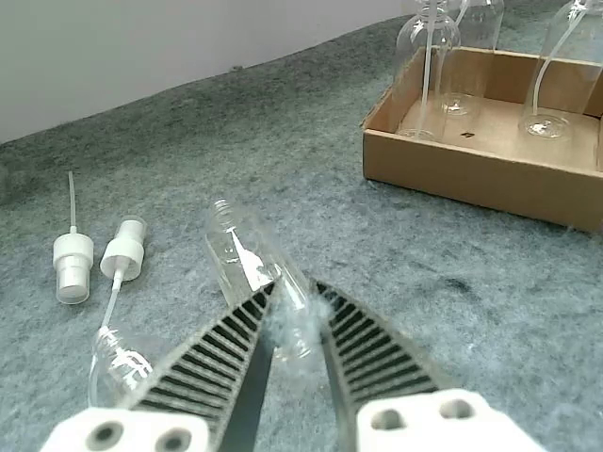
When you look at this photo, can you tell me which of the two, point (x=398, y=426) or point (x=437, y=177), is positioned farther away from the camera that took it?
point (x=437, y=177)

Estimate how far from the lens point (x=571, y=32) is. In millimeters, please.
276 millimeters

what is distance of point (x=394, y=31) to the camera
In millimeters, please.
501 millimeters

